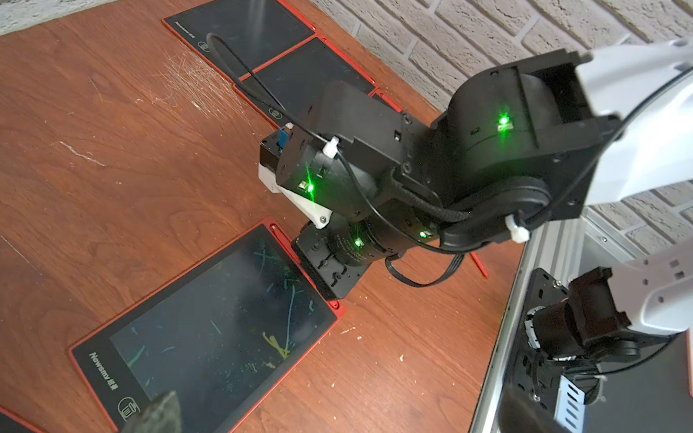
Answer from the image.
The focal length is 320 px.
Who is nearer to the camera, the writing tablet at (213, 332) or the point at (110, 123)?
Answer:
the writing tablet at (213, 332)
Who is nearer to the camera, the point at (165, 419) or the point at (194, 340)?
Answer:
the point at (165, 419)
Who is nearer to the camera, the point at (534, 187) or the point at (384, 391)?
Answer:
the point at (534, 187)
